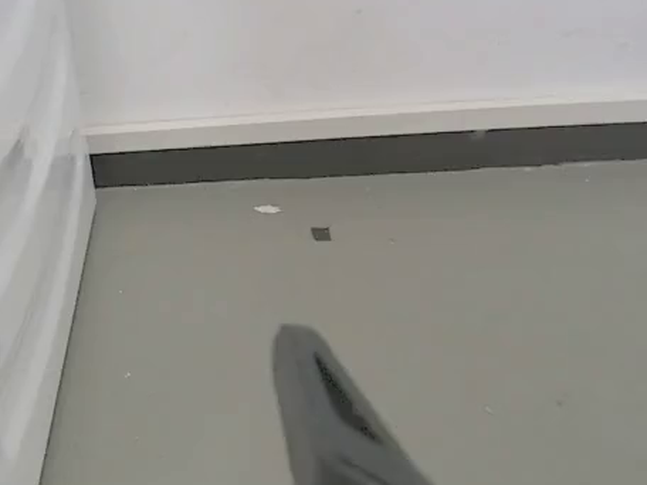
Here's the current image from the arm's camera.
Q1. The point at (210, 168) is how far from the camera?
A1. That's 73.7 cm.

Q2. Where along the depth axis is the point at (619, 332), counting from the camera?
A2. The camera is 61.1 cm from the point at (619, 332).

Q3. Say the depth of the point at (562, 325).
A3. Depth: 61.4 cm.

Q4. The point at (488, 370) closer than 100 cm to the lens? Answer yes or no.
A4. yes

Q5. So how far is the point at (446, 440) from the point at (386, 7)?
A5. They're about 38.0 cm apart.

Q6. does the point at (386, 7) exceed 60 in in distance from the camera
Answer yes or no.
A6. no

